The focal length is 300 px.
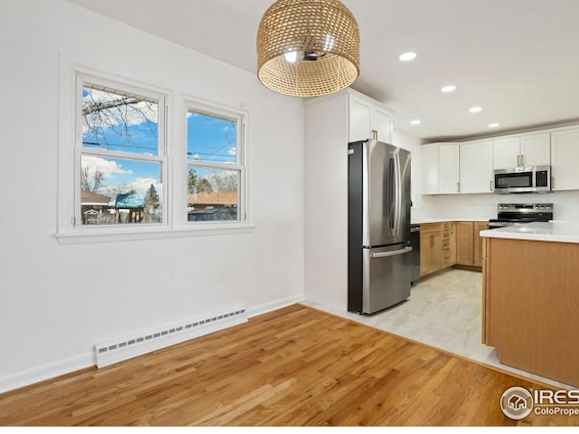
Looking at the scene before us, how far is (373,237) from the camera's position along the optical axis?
3129mm

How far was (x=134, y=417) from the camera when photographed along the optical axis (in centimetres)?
163

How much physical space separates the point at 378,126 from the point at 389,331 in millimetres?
2330

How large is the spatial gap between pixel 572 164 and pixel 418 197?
7.40 ft

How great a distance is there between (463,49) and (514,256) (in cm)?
182

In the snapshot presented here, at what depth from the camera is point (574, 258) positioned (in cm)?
179

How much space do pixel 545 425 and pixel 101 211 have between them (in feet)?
9.98

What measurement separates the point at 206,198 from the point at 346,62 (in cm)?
179

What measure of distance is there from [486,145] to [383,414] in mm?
5251

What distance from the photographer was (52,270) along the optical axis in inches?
81.6

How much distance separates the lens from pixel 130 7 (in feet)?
7.16

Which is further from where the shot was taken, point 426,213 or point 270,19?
point 426,213

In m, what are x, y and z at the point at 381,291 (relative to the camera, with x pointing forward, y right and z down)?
(3.22, 1.00, 0.80)

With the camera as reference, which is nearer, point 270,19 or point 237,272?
point 270,19

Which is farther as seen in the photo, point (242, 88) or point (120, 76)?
point (242, 88)

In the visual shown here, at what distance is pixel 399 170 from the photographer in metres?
3.36

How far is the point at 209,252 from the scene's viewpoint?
287cm

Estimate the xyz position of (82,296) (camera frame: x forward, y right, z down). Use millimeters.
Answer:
(2184, -1465, 564)

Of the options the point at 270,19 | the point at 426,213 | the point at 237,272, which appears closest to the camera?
the point at 270,19

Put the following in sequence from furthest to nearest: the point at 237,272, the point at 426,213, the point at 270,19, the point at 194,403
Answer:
the point at 426,213
the point at 237,272
the point at 194,403
the point at 270,19

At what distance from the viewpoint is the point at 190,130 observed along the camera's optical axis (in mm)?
2820

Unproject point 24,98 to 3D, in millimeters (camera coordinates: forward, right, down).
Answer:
(1972, -1676, -748)

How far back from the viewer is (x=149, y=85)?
2.49 meters
